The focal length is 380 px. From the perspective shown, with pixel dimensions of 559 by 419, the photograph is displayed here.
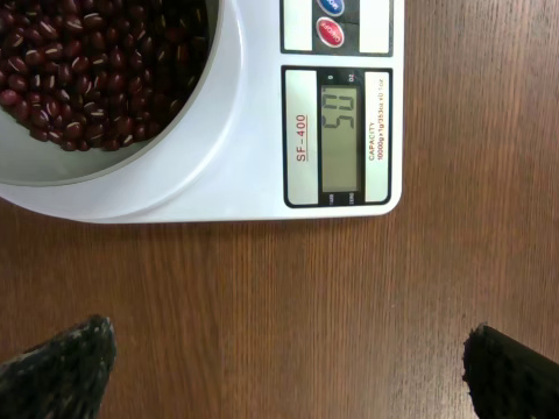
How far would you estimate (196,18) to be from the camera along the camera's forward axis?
155 millimetres

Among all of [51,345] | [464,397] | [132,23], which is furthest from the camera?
[464,397]

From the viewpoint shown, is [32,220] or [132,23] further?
[32,220]

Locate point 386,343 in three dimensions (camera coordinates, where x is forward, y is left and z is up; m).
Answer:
(0.222, -0.064, -0.080)

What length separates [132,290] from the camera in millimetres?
217

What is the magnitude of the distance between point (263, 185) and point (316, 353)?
107mm

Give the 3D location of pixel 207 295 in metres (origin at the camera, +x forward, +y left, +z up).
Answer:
(0.218, 0.041, -0.049)

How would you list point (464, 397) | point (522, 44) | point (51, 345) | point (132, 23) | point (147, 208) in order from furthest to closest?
point (464, 397) > point (522, 44) > point (147, 208) > point (132, 23) > point (51, 345)

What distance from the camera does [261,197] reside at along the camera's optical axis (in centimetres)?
18.7

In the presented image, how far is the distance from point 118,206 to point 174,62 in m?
0.068

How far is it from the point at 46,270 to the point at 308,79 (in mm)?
177

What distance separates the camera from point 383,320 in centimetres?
22.0

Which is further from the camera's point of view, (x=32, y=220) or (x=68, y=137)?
(x=32, y=220)

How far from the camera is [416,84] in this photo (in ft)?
0.669

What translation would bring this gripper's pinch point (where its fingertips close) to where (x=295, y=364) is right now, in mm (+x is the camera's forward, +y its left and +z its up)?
(128, -6, -58)

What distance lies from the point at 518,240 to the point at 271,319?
6.00 inches

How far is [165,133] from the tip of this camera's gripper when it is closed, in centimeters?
8.5

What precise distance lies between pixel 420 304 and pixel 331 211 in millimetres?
84

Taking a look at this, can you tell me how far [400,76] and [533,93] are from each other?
3.31 inches

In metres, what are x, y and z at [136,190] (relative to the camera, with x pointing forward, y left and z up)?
(0.170, 0.063, 0.009)

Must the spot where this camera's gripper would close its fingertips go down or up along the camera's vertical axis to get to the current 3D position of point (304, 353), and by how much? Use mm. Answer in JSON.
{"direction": "down", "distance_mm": 51}

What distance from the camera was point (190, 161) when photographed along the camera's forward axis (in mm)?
169

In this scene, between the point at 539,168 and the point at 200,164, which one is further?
the point at 539,168

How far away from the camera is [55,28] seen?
15.4cm

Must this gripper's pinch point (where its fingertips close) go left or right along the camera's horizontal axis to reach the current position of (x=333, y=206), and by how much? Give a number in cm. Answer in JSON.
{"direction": "right", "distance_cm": 2.4}

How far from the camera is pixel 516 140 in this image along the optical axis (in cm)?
20.8

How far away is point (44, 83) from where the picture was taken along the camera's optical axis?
15.5cm
